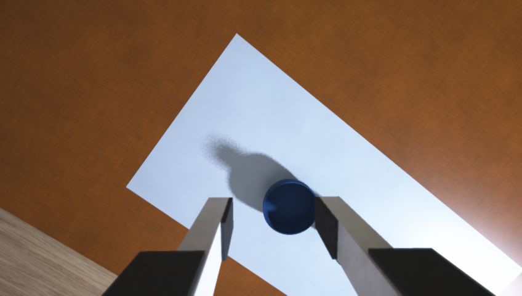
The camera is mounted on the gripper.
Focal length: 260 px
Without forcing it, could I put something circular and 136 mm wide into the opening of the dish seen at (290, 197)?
no

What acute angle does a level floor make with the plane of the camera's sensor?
10°

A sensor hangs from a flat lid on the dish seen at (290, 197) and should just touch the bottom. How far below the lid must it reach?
25 mm

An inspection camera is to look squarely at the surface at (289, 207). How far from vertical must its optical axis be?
0°

